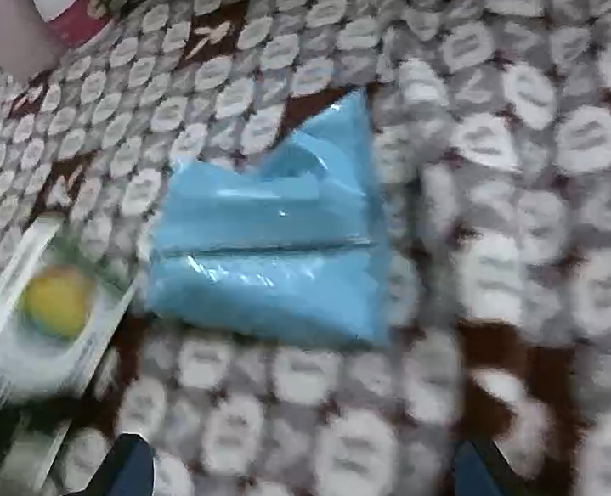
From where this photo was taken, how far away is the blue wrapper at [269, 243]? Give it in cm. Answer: Approximately 17.4cm.
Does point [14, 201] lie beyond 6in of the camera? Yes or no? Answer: yes
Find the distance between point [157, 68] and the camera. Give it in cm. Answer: Approximately 34.2cm.
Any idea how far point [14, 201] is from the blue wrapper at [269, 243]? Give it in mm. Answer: Around 267mm.
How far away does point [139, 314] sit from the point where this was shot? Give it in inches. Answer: Roughly 9.0in.
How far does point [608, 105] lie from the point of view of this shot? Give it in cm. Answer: It's about 15.8cm away.
